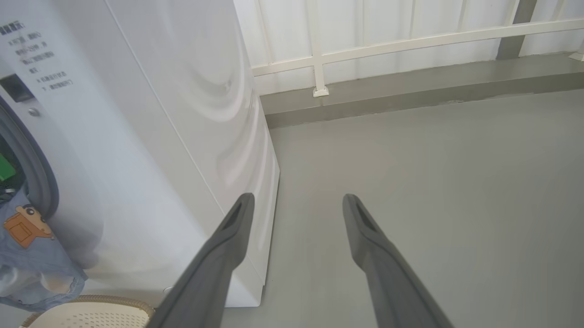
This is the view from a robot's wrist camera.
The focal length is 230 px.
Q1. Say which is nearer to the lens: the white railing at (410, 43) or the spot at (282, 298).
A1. Closer: the spot at (282, 298)

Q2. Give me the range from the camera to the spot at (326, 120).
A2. Roughly 102.8cm from the viewpoint.

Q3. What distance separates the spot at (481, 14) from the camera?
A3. Roughly 84.7cm from the viewpoint.

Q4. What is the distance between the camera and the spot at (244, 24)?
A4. It's roughly 91.3cm from the lens.

